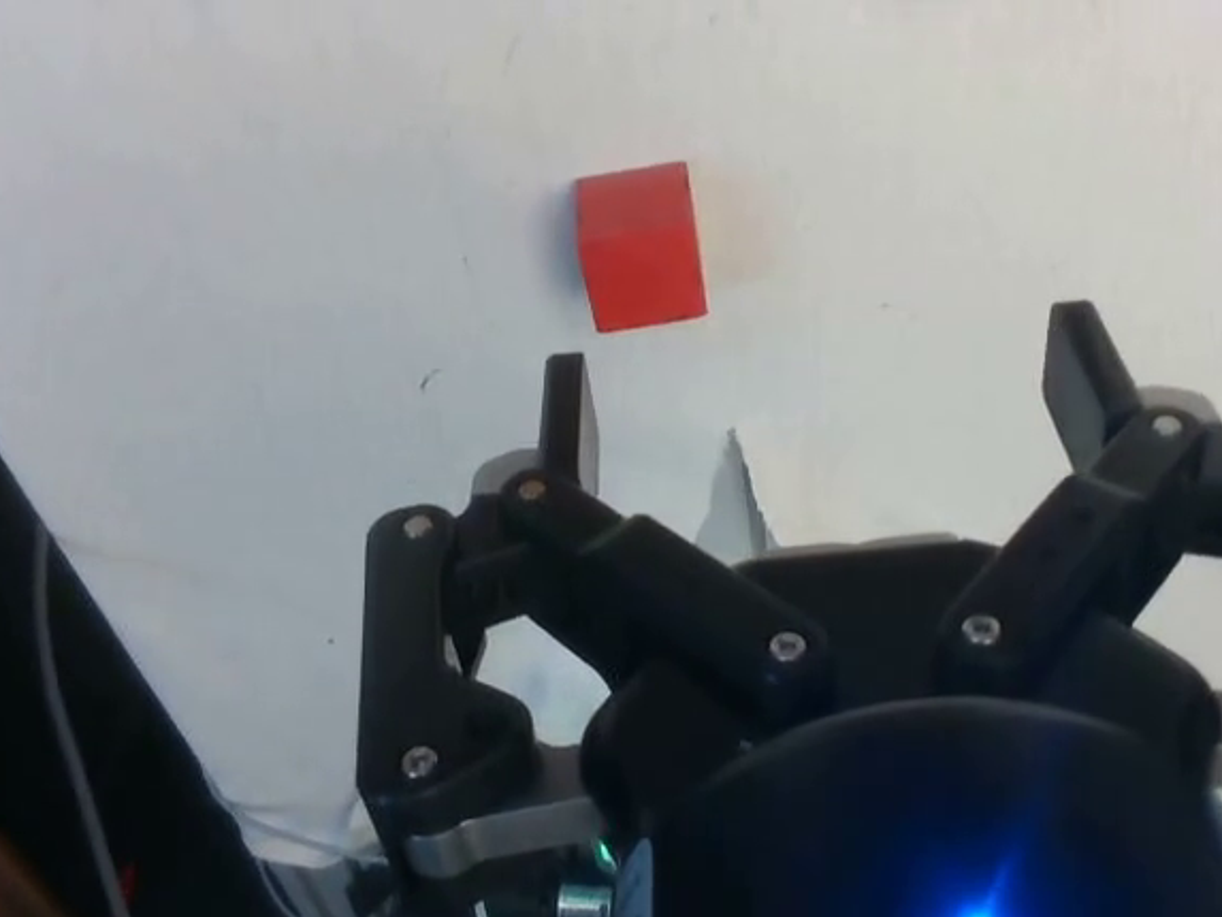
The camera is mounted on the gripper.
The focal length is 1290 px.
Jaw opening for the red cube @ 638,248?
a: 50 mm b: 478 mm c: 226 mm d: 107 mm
a
